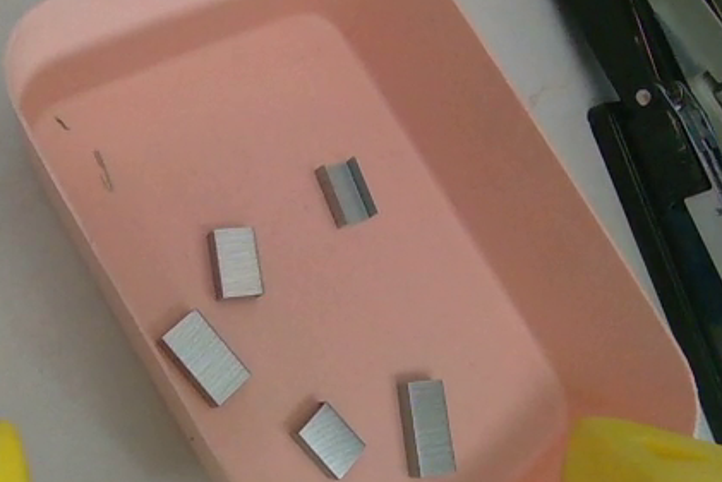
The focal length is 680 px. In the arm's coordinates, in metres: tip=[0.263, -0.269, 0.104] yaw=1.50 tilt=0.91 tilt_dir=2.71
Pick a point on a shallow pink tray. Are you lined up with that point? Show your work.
Shallow pink tray: at (186, 88)
Spot straight below the gripper: (150, 465)
Offset right in the image: about 0.002 m
Offset up in the image: about 0.106 m
Image right, in the arm's axes = (cos(yaw), sin(yaw)) = (cos(1.50), sin(1.50)) = (0.071, 0.997)
Image up, in the arm's axes = (-sin(yaw), cos(yaw)) = (-0.997, 0.071)
Move = offset right * image right + offset up * image up = 0.002 * (0.071, 0.997) + 0.106 * (-0.997, 0.071) = (-0.106, 0.010) m
Goal = tip + move = (0.263, -0.269) + (-0.106, 0.010) = (0.157, -0.259) m
Length of the move = sqrt((-0.106)^2 + 0.010^2) = 0.106 m
Lined up (within 0.02 m)? 0.106 >= 0.02, so no
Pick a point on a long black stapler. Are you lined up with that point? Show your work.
Long black stapler: at (715, 148)
Spot straight below the gripper: (150, 465)
Offset right in the image: about 0.197 m
Offset up in the image: about 0.108 m
Image right, in the arm's axes = (cos(yaw), sin(yaw)) = (cos(1.50), sin(1.50)) = (0.071, 0.997)
Image up, in the arm's axes = (-sin(yaw), cos(yaw)) = (-0.997, 0.071)
Move = offset right * image right + offset up * image up = 0.197 * (0.071, 0.997) + 0.108 * (-0.997, 0.071) = (-0.094, 0.204) m
Goal = tip + move = (0.263, -0.269) + (-0.094, 0.204) = (0.169, -0.065) m
Length of the move = sqrt((-0.094)^2 + 0.204^2) = 0.225 m
Lined up (within 0.02 m)? 0.225 >= 0.02, so no
